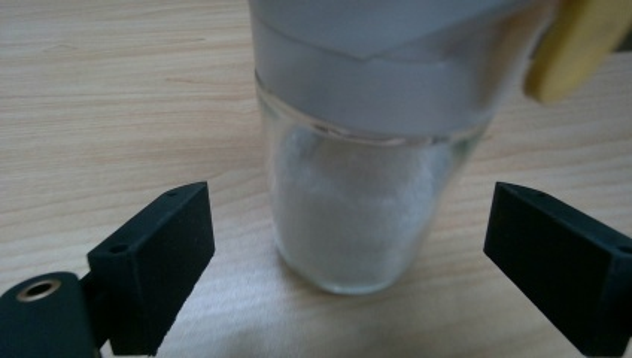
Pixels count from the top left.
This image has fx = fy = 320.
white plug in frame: no
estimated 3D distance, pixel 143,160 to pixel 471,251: 8.8 inches
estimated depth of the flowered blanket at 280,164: flowered blanket not found
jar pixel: 356,187
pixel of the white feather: no white feather in this image
